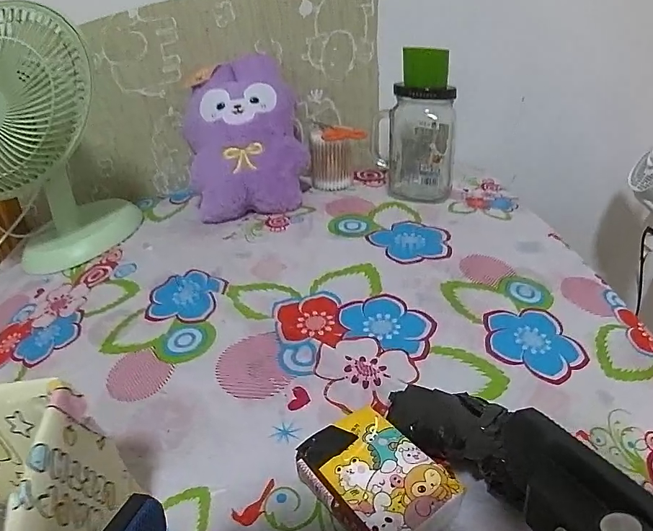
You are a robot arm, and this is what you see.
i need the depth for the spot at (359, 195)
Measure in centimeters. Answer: 55 centimeters
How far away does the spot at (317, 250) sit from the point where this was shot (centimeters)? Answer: 43 centimeters
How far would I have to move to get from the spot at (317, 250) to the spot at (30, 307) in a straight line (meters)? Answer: 0.31 meters
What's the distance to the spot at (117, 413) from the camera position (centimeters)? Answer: 26 centimeters
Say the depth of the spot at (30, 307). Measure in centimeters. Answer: 40 centimeters
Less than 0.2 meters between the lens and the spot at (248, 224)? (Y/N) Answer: N
